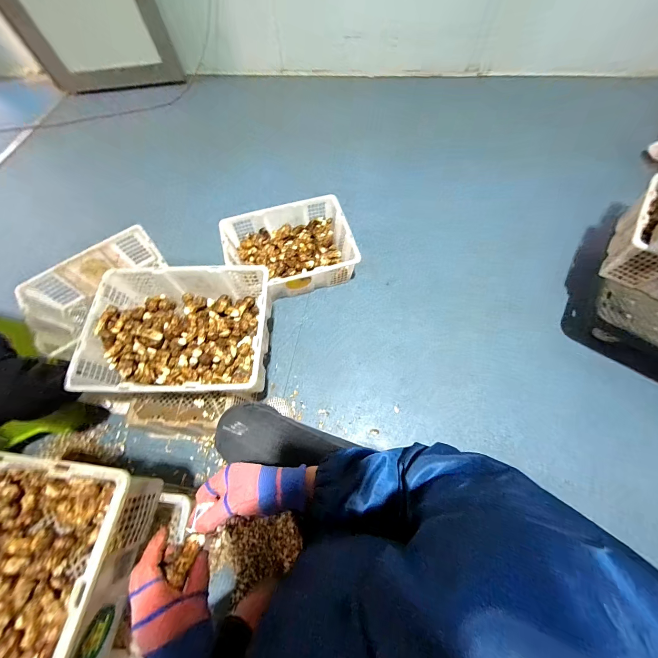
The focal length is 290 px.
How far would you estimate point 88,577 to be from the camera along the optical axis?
0.422 meters

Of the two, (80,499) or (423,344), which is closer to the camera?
(80,499)

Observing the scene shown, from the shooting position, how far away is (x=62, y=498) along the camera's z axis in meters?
0.544

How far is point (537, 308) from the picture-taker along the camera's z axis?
1.165m

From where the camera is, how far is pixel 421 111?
2.180m

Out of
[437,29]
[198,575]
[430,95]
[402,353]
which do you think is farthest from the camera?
[430,95]

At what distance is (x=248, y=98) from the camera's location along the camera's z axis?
6.223 ft

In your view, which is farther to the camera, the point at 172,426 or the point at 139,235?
the point at 139,235

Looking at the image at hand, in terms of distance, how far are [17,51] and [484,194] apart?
279.4 centimetres

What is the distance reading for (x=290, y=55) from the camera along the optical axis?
183.4cm

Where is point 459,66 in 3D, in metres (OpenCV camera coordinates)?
(0.883, -1.770, 1.928)

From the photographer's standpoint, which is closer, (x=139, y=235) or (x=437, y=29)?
(x=139, y=235)

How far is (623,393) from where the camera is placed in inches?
38.27

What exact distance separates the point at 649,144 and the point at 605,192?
1.003 feet

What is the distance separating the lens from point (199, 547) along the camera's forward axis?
34.4 centimetres

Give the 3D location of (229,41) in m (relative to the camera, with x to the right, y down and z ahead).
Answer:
(-0.549, -1.583, 1.572)

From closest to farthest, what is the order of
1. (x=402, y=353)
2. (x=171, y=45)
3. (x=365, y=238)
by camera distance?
1. (x=402, y=353)
2. (x=365, y=238)
3. (x=171, y=45)

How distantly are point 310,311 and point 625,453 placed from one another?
1.132m

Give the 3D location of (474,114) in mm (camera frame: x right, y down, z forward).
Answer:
(1045, -1533, 2044)

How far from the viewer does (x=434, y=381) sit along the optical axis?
1002 mm

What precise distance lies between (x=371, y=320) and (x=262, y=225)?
0.575 meters

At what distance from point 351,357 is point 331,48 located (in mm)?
2157

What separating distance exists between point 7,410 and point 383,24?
2722 mm
